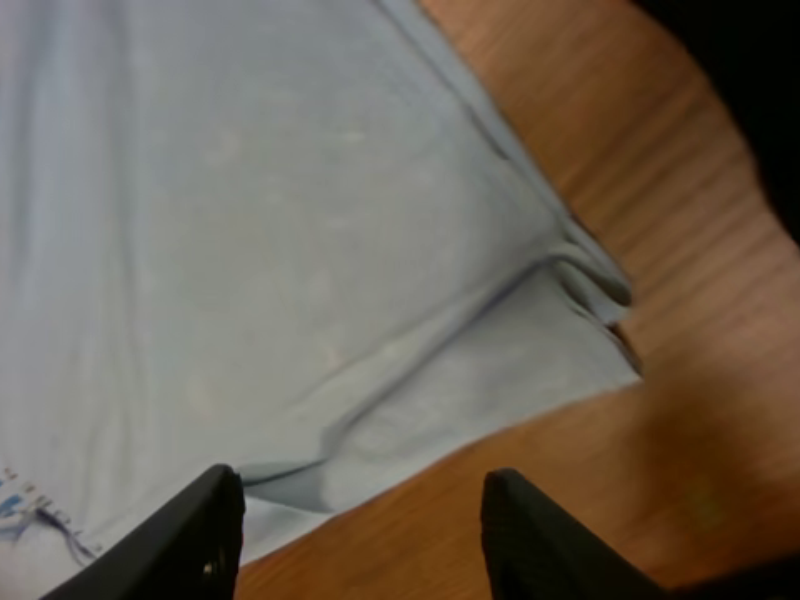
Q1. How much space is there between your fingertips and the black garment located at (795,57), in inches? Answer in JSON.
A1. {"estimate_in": 7.0}

